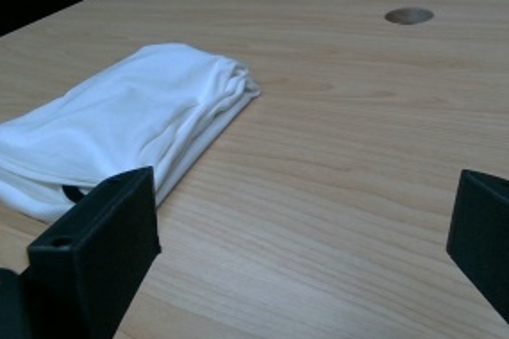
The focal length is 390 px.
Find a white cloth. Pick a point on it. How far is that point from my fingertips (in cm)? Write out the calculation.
Where the fingertips would meet: at (297, 186), depth ≈ 11.2 cm
White cloth: at (145, 115), depth ≈ 27.9 cm
Forward = object depth − fingertip depth = 27.9 − 11.2 = 16.7 cm
Right of the fingertips ≈ -9.6 cm
Down from the fingertips ≈ -4.2 cm
Distance = √(forward² + right² + down²) = √(16.7² + (-9.6)² + (-4.2)²) = 19.7 cm
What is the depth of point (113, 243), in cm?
7.3
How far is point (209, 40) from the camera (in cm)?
44.1
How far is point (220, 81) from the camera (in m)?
0.316
